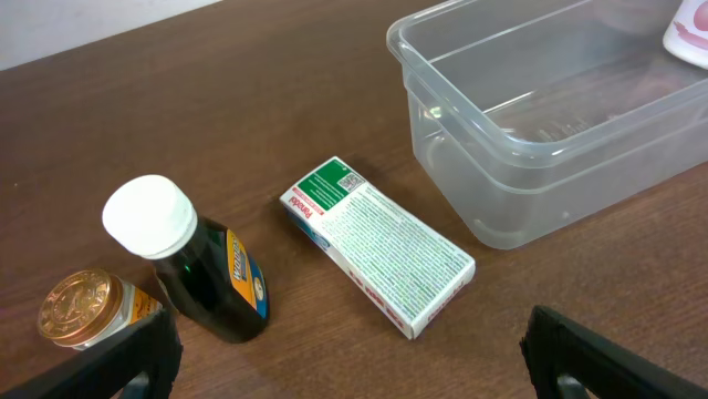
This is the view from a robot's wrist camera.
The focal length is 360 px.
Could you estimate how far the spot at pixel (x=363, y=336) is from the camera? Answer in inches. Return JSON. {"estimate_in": 8}
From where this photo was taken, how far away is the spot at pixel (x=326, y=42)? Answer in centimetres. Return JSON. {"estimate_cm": 41}
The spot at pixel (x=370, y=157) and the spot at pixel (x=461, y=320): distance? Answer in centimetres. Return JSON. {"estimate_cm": 14}
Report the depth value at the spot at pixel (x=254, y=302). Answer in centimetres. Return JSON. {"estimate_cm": 20}
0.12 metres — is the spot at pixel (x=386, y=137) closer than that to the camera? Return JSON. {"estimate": false}
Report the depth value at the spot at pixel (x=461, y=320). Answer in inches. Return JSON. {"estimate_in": 8}
